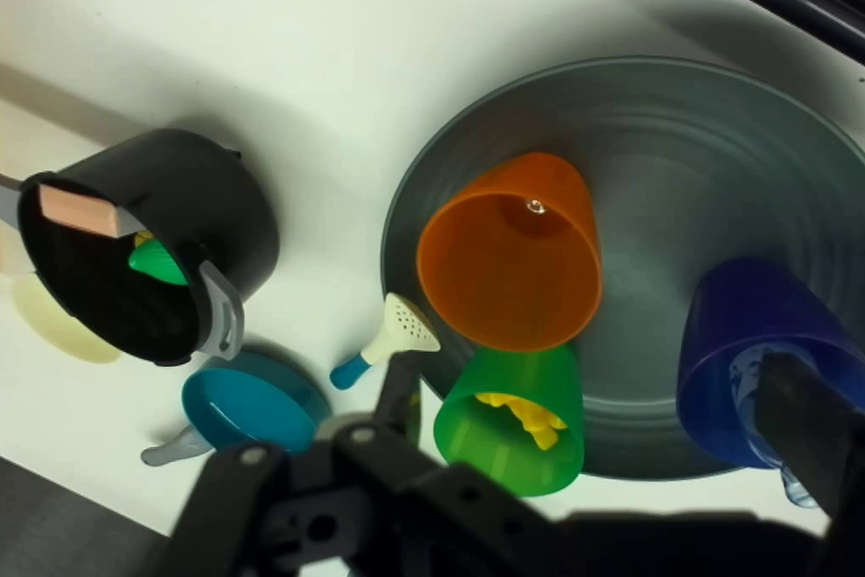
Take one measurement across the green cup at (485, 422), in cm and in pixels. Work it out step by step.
Physical size ≈ 8.0 cm
Edges: (433, 424), (583, 420)
Size in the image = √((583 − 433)² + (424 − 420)²) = 150 px
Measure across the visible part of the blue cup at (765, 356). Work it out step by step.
Physical size ≈ 7.5 cm
Edges: (677, 409), (834, 316)
Size in the image = √((834 − 677)² + (409 − 316)²) = 182 px
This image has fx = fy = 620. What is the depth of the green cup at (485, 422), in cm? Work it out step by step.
Distance from the camera = focal length × physical size ÷ size in the image = 620 × 8.0 ÷ 150 = 33.1 cm
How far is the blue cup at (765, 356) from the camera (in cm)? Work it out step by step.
Distance from the camera = focal length × physical size ÷ size in the image = 620 × 7.5 ÷ 182 = 25.5 cm
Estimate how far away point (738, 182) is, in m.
0.292
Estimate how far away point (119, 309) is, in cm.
36.9
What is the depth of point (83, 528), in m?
1.050
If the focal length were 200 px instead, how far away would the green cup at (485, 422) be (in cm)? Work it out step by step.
Distance from the camera = focal length × physical size ÷ size in the image = 200 × 8.0 ÷ 150 = 10.7 cm
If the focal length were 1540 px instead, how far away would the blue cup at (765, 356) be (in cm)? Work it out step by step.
Distance from the camera = focal length × physical size ÷ size in the image = 1540 × 7.5 ÷ 182 = 63.5 cm
